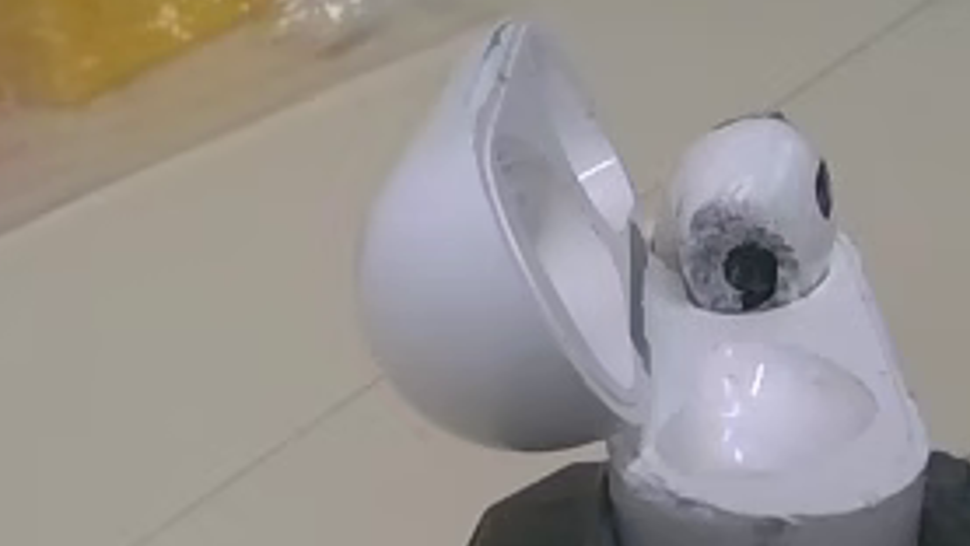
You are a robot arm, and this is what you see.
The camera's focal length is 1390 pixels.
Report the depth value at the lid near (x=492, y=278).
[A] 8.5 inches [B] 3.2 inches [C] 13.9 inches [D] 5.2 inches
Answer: B
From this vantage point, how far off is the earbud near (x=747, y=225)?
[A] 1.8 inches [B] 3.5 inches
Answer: B
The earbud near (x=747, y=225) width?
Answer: 0.4 inches
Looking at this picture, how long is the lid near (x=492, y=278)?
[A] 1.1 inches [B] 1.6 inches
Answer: A
